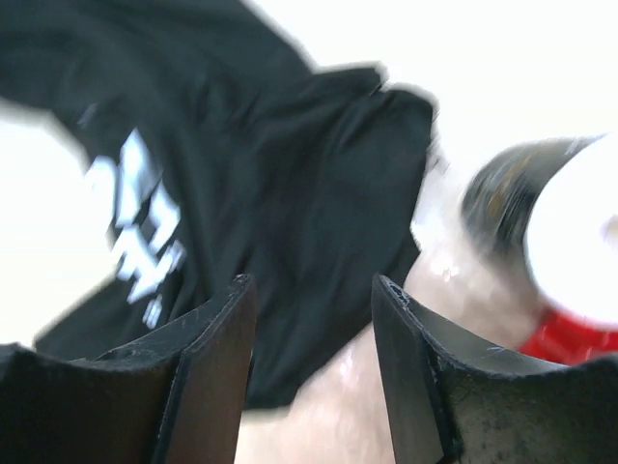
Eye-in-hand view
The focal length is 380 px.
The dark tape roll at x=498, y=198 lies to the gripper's right.
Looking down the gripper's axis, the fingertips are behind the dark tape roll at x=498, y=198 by 9 cm.
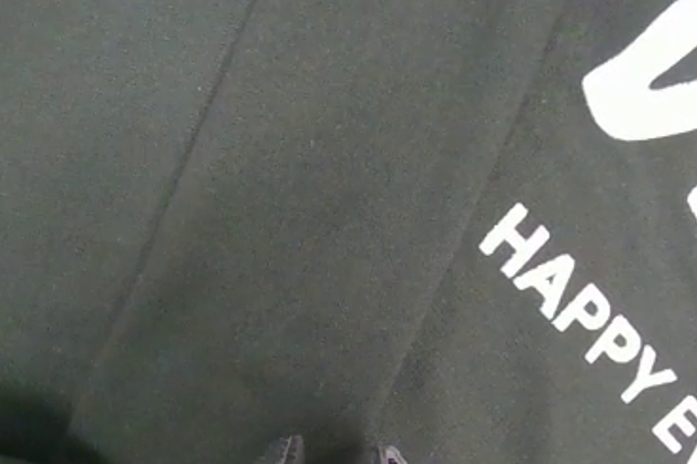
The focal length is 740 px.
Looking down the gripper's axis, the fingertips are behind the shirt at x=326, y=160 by 4 cm.
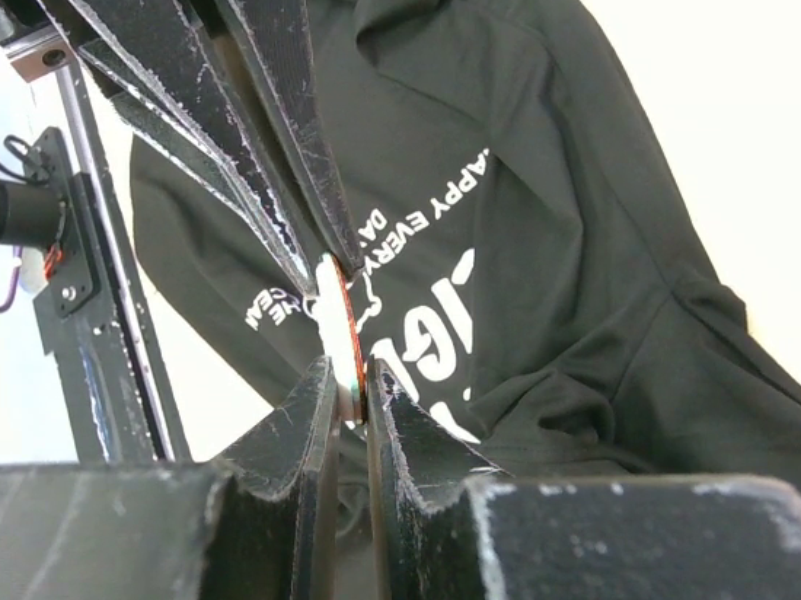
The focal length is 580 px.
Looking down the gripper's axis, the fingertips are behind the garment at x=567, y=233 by 14 cm.
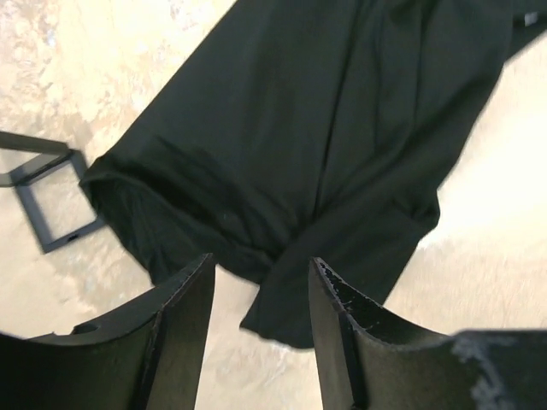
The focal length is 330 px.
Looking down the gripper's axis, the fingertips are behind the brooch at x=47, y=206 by 12 cm.
